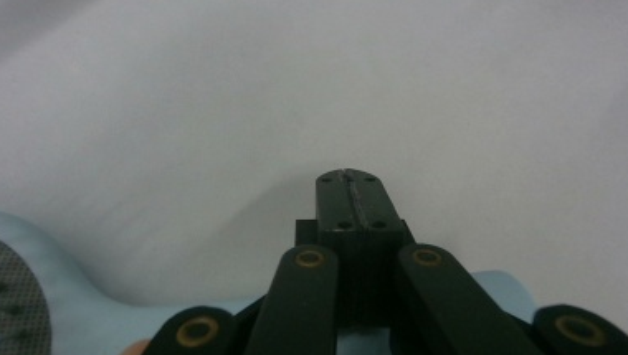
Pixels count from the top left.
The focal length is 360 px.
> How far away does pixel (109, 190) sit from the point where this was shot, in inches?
It's 4.5 in away.
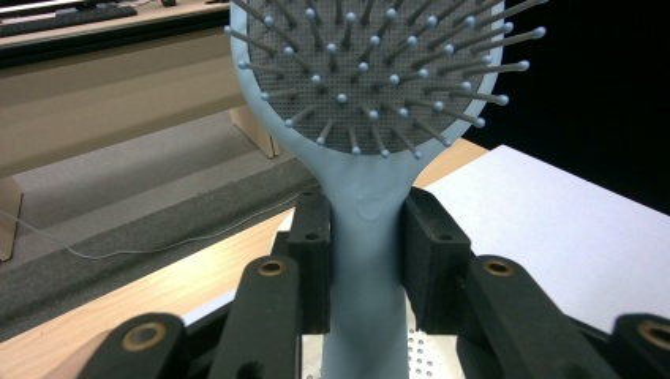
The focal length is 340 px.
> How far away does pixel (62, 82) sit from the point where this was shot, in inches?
It's 47.5 in away.
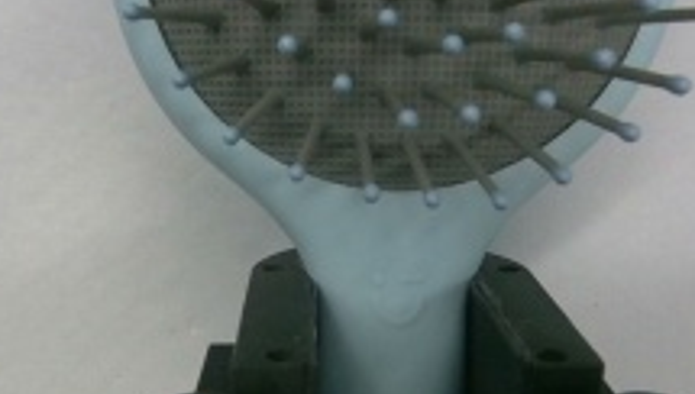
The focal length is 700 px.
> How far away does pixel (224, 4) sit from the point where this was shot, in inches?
It's 3.3 in away.
